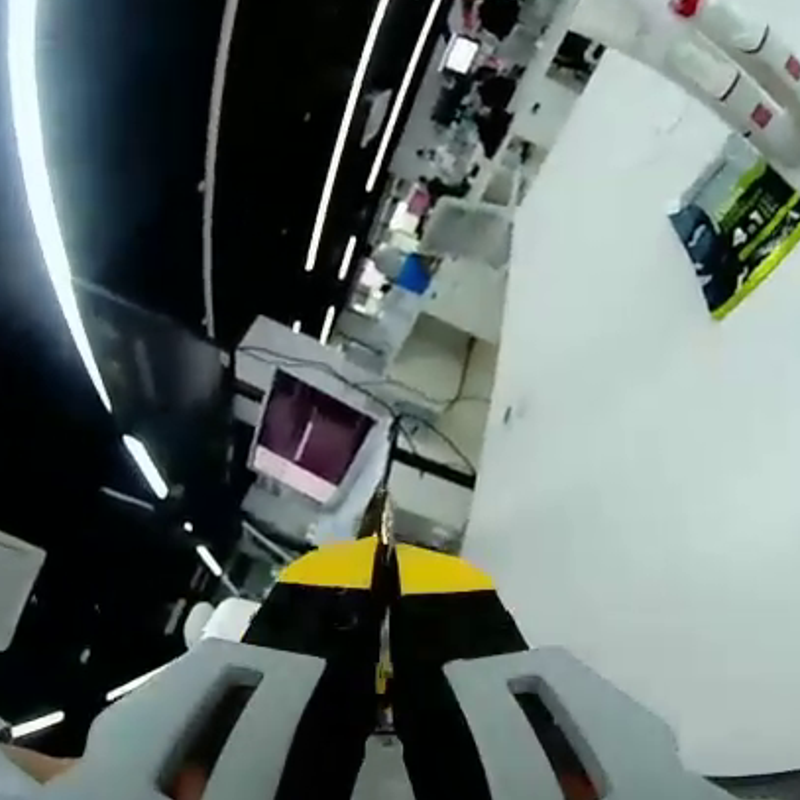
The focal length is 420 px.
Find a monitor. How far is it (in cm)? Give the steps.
Position in the image: (313, 435)
Edge pixels: (260, 416), (354, 462)
Size in the image = √((354 − 260)² + (462 − 416)²) = 105 px
Real size ≈ 21.6 cm
Distance from the camera = focal length × real size / size in the image = 420 × 21.6 / 105 = 86.4 cm
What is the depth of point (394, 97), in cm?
506.4
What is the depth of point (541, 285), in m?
0.66
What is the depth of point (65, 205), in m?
1.76
